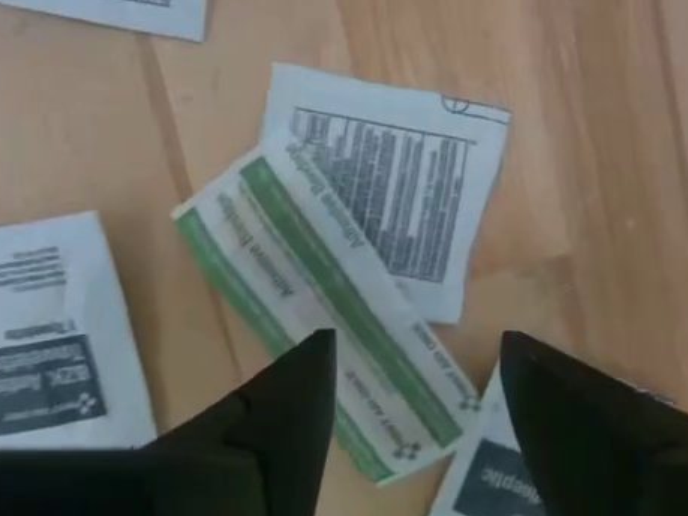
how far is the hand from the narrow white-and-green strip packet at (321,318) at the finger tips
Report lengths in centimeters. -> 2.7 centimeters
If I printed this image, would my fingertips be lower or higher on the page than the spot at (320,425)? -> Higher
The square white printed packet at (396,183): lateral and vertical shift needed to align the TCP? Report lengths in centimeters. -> Left by 0.8 centimeters, up by 3.3 centimeters
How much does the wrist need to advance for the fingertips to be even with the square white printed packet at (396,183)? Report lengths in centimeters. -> 1.7 centimeters
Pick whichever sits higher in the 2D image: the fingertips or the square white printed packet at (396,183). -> The square white printed packet at (396,183)
